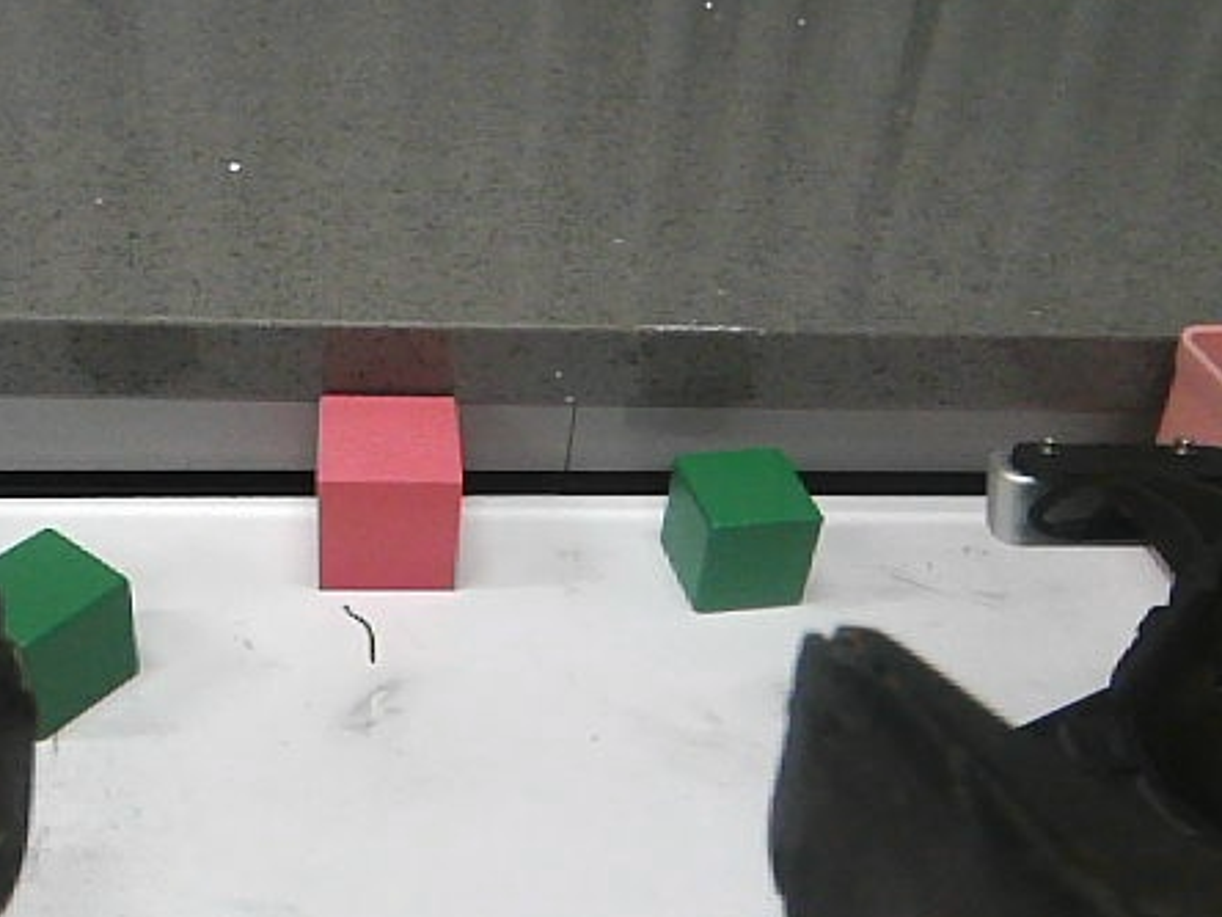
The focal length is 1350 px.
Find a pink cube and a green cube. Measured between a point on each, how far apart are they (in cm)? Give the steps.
Pink cube: pixel (392, 450), depth ≈ 55.9 cm
Green cube: pixel (741, 513), depth ≈ 55.3 cm
Gap in the image plane ≈ 14.6 cm
Depth gap = 55.9 − 55.3 = 0.6 cm
Straight-line distance = √(gap in the image plane² + depth gap²) = √(14.6² + 0.6²) = 14.6 cm
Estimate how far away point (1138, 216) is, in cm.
69.3
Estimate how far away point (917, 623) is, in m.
0.575
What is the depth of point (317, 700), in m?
0.524
